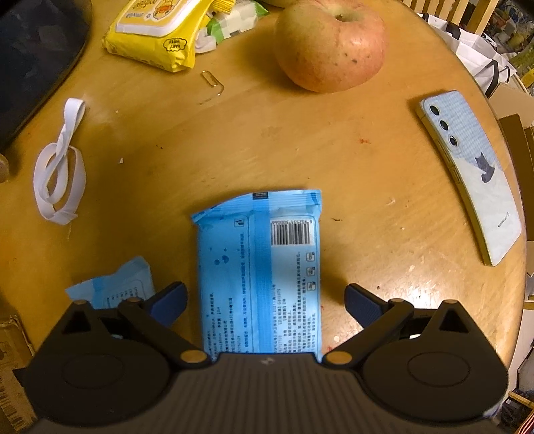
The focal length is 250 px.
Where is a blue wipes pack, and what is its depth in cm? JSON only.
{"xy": [260, 273], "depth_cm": 13.8}
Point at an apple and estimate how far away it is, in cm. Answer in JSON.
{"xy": [330, 40], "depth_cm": 10.4}
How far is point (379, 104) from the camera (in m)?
0.168
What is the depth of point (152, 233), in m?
0.156
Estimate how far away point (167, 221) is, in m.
0.157
